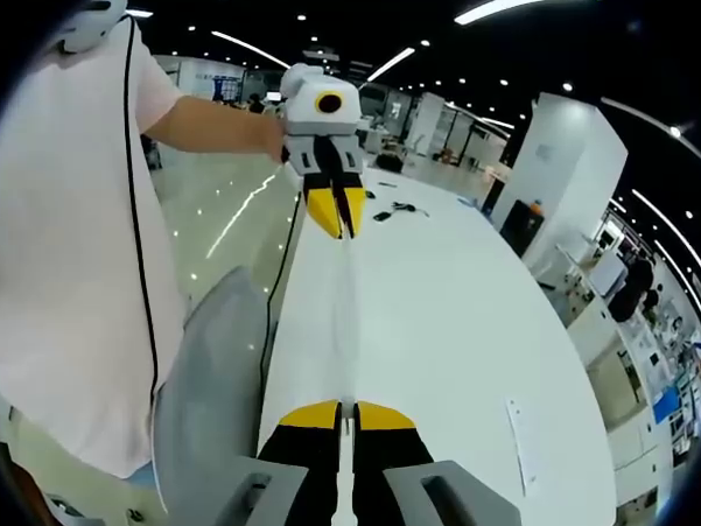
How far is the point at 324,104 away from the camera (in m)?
0.206

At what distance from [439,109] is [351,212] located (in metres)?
7.272

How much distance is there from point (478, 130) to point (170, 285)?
758.5 centimetres

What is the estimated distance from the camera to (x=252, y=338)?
0.442 meters

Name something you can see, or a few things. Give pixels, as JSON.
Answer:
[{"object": "bag", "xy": [344, 323]}]

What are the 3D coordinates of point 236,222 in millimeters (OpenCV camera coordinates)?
(-1360, -512, 2711)

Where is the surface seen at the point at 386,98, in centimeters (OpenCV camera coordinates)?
(101.3, -459.5, 569.6)

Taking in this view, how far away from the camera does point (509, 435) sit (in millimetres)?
391

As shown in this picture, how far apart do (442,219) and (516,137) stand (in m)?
3.067

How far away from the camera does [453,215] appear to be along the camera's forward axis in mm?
1384

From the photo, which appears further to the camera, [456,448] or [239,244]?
[239,244]

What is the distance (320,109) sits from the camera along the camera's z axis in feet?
0.687

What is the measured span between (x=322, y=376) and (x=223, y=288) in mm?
254

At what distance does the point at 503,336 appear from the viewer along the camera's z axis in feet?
2.165

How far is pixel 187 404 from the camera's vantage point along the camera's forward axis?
23.6 cm

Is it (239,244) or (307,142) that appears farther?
(239,244)

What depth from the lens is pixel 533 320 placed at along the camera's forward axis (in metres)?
0.775

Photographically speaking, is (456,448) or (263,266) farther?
(263,266)
